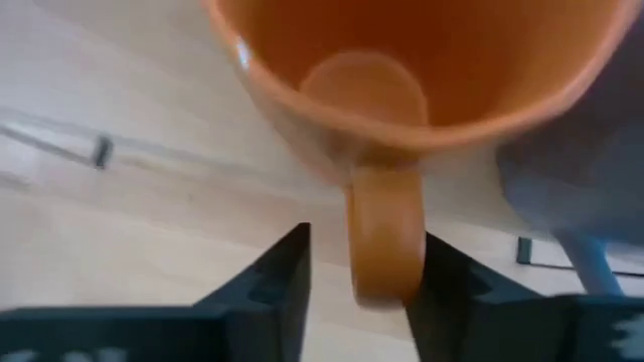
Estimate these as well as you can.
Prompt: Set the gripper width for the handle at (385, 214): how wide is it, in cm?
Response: 1.5 cm

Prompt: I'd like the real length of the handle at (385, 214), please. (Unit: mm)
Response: 29 mm

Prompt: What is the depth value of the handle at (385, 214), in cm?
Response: 6.5 cm

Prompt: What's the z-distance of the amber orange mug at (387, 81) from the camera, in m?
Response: 0.127 m

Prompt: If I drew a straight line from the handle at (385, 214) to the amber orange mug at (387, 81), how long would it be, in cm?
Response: 7.8 cm

